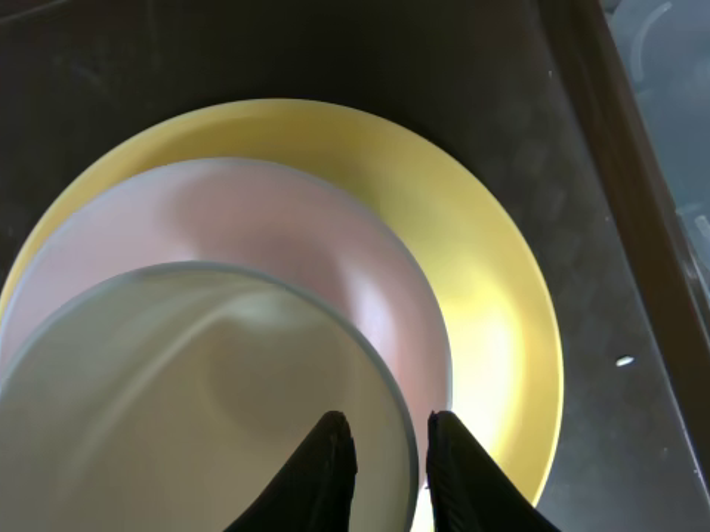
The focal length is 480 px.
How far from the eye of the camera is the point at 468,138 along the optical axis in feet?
0.577

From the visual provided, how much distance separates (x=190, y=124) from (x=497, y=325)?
0.407ft

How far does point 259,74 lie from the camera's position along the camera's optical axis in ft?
0.587

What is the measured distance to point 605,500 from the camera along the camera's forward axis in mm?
173

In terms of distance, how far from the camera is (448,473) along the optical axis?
0.067 meters

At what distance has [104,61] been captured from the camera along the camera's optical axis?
181 mm

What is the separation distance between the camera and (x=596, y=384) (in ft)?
0.569

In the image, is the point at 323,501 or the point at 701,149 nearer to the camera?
the point at 323,501

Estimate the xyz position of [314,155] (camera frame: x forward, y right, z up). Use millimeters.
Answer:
(164, -14, 37)

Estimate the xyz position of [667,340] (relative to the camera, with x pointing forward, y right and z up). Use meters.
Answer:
(0.170, 0.116, -0.028)

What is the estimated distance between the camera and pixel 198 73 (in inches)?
7.08

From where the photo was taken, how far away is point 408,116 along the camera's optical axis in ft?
0.580

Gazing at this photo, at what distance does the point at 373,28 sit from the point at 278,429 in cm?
14.5

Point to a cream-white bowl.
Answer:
[175,399]

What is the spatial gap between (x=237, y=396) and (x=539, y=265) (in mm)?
115

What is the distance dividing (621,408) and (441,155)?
115mm

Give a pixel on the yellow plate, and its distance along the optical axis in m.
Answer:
(499,281), 0.164 m

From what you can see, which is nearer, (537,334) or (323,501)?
(323,501)

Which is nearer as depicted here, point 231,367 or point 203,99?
point 231,367
